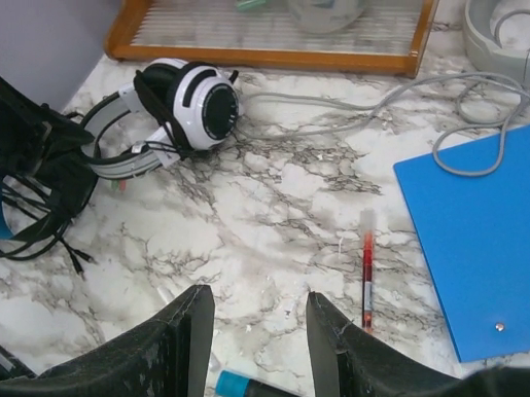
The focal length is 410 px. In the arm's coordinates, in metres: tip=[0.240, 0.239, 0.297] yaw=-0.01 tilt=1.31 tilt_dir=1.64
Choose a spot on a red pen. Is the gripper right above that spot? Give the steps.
Red pen: at (366, 215)
Going straight down, the gripper lands at: (346, 383)
Offset right in the image: about 0.040 m
Offset up in the image: about 0.176 m
Image right, in the arm's axes = (cos(yaw), sin(yaw)) = (cos(-0.01), sin(-0.01)) = (1.000, -0.010)
Image up, in the arm's axes = (-sin(yaw), cos(yaw)) = (0.010, 1.000)
Move = offset right * image right + offset up * image up = 0.040 * (1.000, -0.010) + 0.176 * (0.010, 1.000) = (0.042, 0.176) m
Target = tip + move = (0.240, 0.239) + (0.042, 0.176) = (0.282, 0.415) m
Distance to move = sqrt(0.042^2 + 0.176^2) = 0.181 m
Lined up (within 0.02 m)? 0.181 >= 0.02, so no
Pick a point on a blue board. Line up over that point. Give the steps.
Blue board: at (506, 237)
Going straight down, the gripper lands at: (346, 383)
Offset right in the image: about 0.169 m
Offset up in the image: about 0.125 m
Image right, in the arm's axes = (cos(yaw), sin(yaw)) = (cos(-0.01), sin(-0.01)) = (1.000, -0.010)
Image up, in the arm's axes = (-sin(yaw), cos(yaw)) = (0.010, 1.000)
Move = offset right * image right + offset up * image up = 0.169 * (1.000, -0.010) + 0.125 * (0.010, 1.000) = (0.170, 0.123) m
Target = tip + move = (0.240, 0.239) + (0.170, 0.123) = (0.410, 0.362) m
Distance to move = sqrt(0.170^2 + 0.123^2) = 0.210 m
Already lined up (within 0.02 m)? 0.210 >= 0.02, so no
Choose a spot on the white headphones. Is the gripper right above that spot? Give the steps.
White headphones: at (190, 98)
Going straight down, the gripper lands at: (346, 383)
Offset right in the image: about -0.133 m
Offset up in the image: about 0.303 m
Image right, in the arm's axes = (cos(yaw), sin(yaw)) = (cos(-0.01), sin(-0.01)) = (1.000, -0.010)
Image up, in the arm's axes = (-sin(yaw), cos(yaw)) = (0.010, 1.000)
Move = offset right * image right + offset up * image up = -0.133 * (1.000, -0.010) + 0.303 * (0.010, 1.000) = (-0.130, 0.304) m
Target = tip + move = (0.240, 0.239) + (-0.130, 0.304) = (0.110, 0.543) m
Distance to move = sqrt((-0.130)^2 + 0.304^2) = 0.331 m
Lined up (within 0.02 m)? 0.331 >= 0.02, so no
